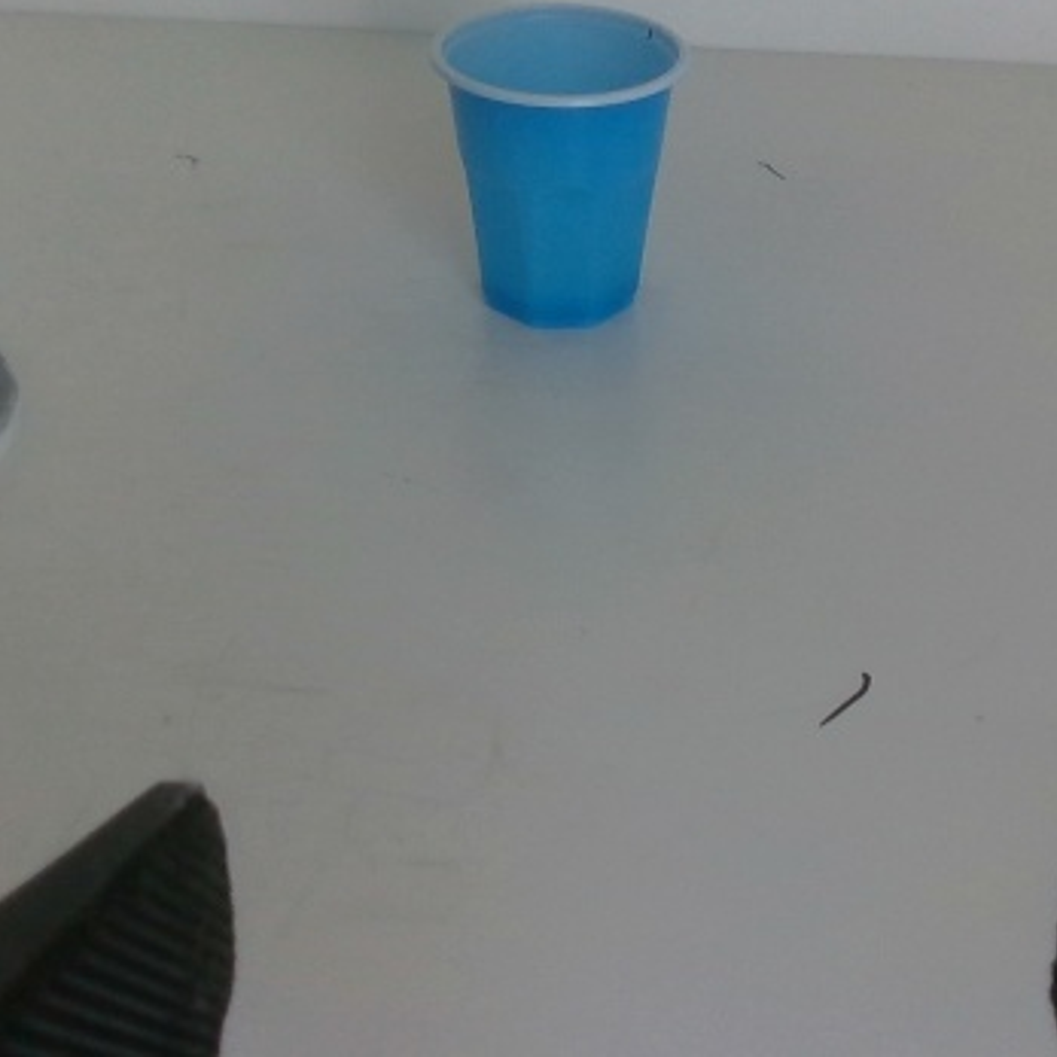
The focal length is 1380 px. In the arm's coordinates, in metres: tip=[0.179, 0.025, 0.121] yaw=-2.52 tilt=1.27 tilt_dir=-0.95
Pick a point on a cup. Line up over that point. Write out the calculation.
Cup: at (558, 71)
Spot straight below the gripper: below the picture
Offset right in the picture ≈ -0.016 m
Offset up in the picture ≈ 0.338 m
Picture right, in the arm's axes = (cos(yaw), sin(yaw)) = (cos(-2.52), sin(-2.52)) = (-0.813, -0.582)
Picture up, in the arm's axes = (-sin(yaw), cos(yaw)) = (0.582, -0.813)
Move = offset right × picture right + offset up × picture up = -0.016 × (-0.813, -0.582) + 0.338 × (0.582, -0.813) = (0.210, -0.265) m
New position = tip + move = (0.179, 0.025) + (0.210, -0.265) = (0.389, -0.240) m
Distance to move = √(0.210² + (-0.265)²) = 0.338 m
Lined up before the move (within 0.02 m)? 0.338 ≥ 0.02, so no
